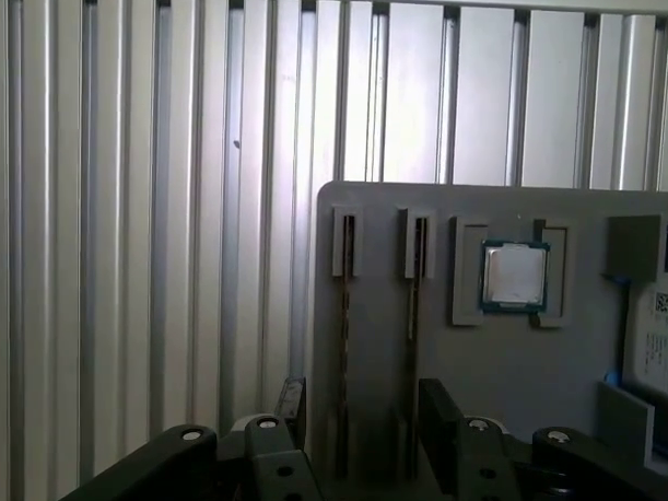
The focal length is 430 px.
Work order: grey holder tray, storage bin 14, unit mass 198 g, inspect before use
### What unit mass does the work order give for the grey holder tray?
198 g

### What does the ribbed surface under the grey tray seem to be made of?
silvery metal

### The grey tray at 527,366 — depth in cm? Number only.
23.8

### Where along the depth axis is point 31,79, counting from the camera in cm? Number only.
23.5

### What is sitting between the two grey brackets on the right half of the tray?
a processor chip

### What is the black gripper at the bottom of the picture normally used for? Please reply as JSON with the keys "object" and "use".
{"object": "black gripper", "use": "grasping and moving objects"}

